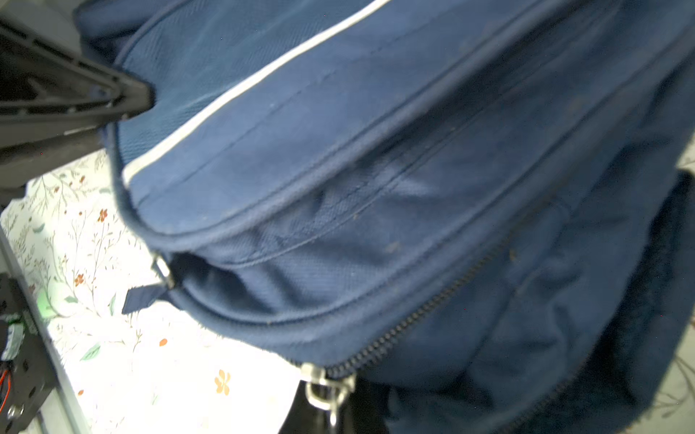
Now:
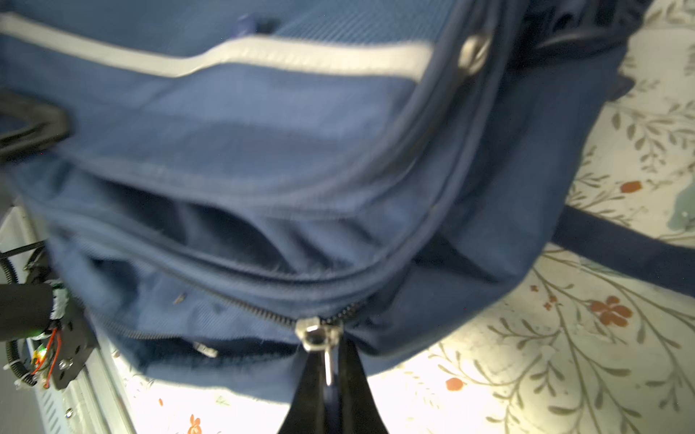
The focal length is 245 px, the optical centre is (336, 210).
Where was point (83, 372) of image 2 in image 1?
[35, 421]
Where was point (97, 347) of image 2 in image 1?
[56, 387]
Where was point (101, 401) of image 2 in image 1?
out of view
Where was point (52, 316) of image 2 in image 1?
[4, 356]
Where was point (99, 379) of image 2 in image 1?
[58, 423]
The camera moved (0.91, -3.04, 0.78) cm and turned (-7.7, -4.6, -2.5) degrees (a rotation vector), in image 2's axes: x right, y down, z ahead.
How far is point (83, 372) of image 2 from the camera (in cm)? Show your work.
Match in image 1: (35, 421)
Lens distortion: small, but non-square pixels can throw off triangulation
Depth ≈ 29.3 cm
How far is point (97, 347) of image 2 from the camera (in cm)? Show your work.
Match in image 1: (56, 387)
Lens distortion: small, but non-square pixels can throw off triangulation
Depth ≈ 29.3 cm
